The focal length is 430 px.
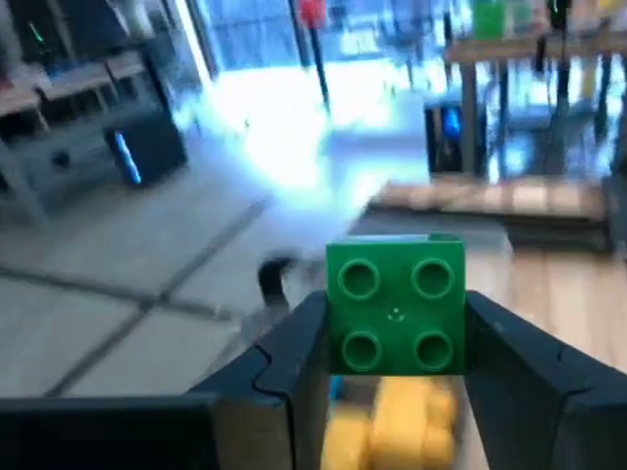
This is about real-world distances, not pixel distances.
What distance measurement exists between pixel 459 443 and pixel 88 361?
1858 millimetres

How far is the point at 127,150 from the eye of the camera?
3.243m

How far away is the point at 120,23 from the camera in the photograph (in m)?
3.662

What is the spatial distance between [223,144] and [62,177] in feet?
4.166

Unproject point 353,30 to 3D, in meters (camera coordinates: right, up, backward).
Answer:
(0.380, 1.890, -3.933)

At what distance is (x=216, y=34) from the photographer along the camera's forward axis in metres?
4.861

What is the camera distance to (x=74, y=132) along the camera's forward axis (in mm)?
3224

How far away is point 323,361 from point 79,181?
13.245 feet

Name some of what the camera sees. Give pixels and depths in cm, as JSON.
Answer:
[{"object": "green brick", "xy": [395, 311], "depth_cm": 9.7}]

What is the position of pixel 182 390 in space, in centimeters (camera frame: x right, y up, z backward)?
(-46.3, -55.7, -157.5)

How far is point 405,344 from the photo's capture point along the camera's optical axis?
3.81 inches

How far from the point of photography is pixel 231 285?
2.079m

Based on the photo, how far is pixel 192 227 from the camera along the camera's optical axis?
8.829 ft

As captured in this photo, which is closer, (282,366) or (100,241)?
(282,366)

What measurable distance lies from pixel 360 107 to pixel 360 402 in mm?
4022

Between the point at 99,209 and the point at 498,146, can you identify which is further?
the point at 99,209

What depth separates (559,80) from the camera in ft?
8.490

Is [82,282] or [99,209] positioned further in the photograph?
[99,209]
